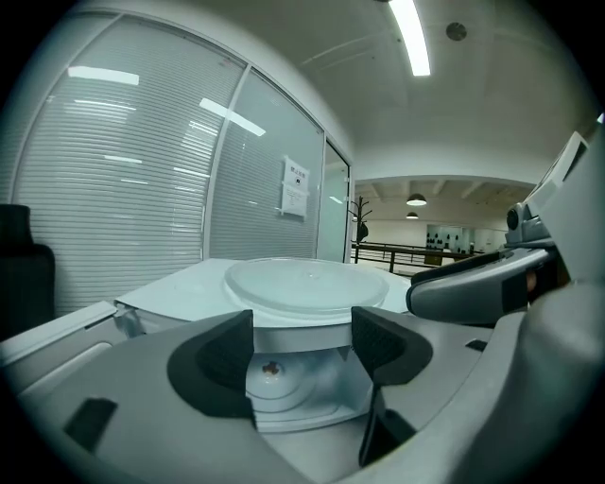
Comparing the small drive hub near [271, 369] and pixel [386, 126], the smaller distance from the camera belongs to the small drive hub near [271, 369].
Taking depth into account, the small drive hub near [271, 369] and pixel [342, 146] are 2.34 metres apart.
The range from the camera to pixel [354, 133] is 2.15 metres.
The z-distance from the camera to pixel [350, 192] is 2.12 metres.
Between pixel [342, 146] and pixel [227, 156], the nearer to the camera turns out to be pixel [227, 156].
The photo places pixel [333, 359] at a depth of 0.26 metres.
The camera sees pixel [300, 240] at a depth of 1.26 metres.
